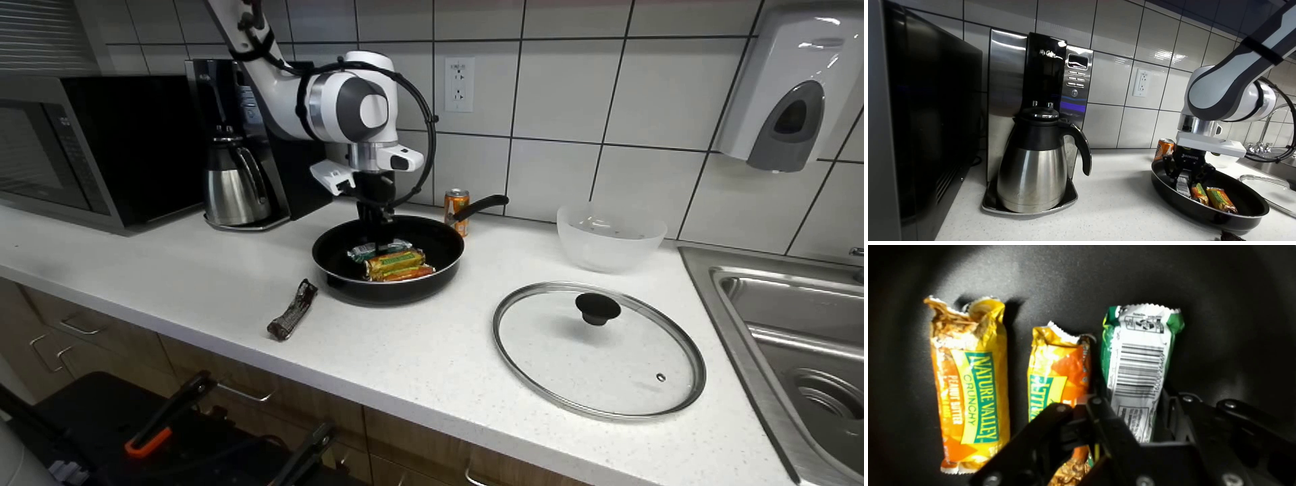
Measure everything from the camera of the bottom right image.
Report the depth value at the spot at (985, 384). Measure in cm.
15.4
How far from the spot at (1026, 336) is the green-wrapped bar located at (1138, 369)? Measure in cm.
8.1
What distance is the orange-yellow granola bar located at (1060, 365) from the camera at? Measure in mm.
150
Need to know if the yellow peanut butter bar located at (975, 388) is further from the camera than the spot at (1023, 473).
yes
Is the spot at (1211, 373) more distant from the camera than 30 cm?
no
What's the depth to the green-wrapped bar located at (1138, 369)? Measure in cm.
14.3
